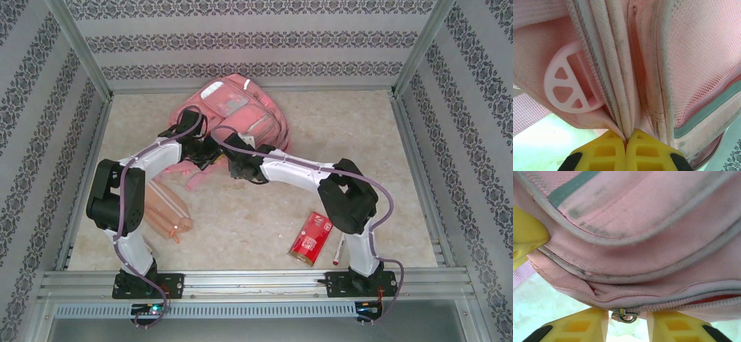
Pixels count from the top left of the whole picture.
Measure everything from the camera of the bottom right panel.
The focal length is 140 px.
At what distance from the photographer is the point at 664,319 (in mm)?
70

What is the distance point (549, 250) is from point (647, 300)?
69 mm

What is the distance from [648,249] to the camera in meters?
0.089

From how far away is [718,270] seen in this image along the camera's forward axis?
0.085 metres

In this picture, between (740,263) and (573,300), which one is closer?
(740,263)

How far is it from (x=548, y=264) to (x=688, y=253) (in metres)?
0.089

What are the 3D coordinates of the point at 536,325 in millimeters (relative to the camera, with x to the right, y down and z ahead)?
(-109, 81, 165)

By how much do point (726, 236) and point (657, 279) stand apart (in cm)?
5.0

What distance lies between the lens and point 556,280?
0.287ft

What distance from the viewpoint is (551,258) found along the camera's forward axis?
0.090 metres

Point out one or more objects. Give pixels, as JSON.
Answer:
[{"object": "bag", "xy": [638, 213]}]

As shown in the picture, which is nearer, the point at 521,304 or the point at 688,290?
the point at 688,290

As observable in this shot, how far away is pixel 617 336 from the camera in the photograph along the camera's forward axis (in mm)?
153

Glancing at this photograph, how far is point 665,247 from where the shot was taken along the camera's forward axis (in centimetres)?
8.9

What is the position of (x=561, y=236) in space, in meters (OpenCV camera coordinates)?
(-0.042, -0.014, 0.090)

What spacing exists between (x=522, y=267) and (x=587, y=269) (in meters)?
0.132

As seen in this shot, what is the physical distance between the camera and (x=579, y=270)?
0.087 meters
